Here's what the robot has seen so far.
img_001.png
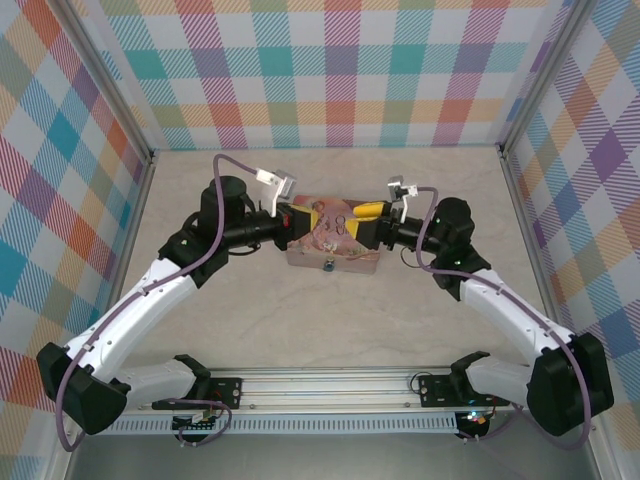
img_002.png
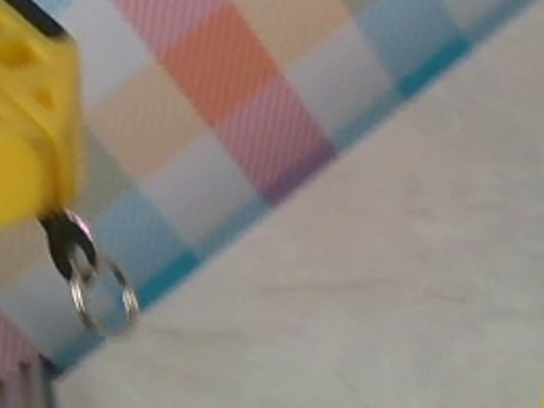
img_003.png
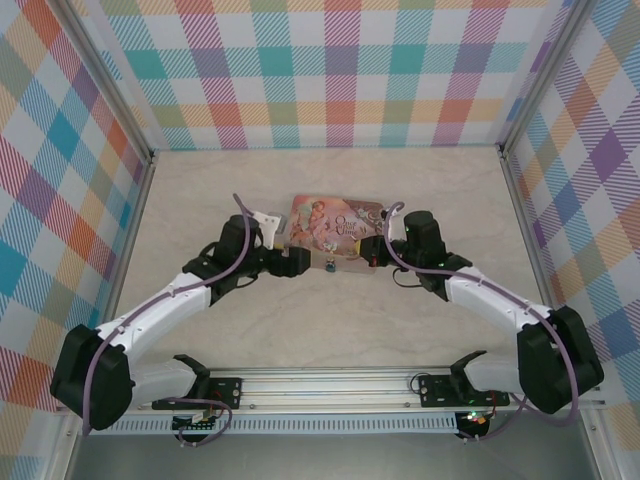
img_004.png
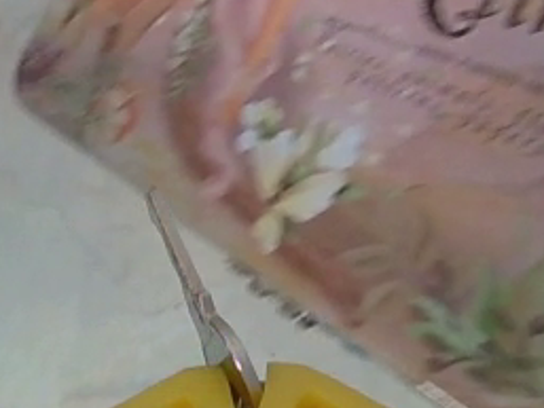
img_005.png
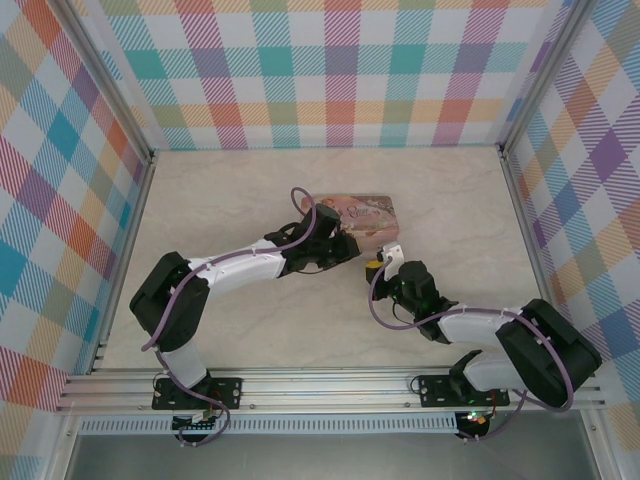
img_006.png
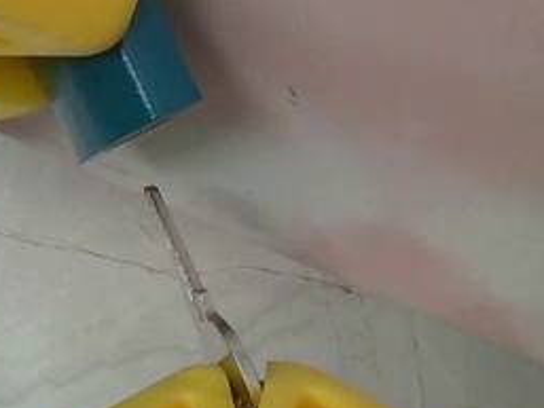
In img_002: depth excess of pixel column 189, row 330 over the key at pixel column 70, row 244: 55.0 cm
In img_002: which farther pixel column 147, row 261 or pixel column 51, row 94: pixel column 147, row 261
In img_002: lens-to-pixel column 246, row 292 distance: 69.3 cm
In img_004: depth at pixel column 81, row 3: 24.8 cm
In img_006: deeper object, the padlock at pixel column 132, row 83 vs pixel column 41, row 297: pixel column 41, row 297
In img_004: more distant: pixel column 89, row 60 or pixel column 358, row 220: pixel column 89, row 60
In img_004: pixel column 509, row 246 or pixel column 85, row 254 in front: pixel column 509, row 246
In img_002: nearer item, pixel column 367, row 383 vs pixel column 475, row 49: pixel column 367, row 383
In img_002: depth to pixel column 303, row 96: 81.4 cm
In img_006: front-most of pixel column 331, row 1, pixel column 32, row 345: pixel column 331, row 1
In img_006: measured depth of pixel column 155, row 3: 9.3 cm
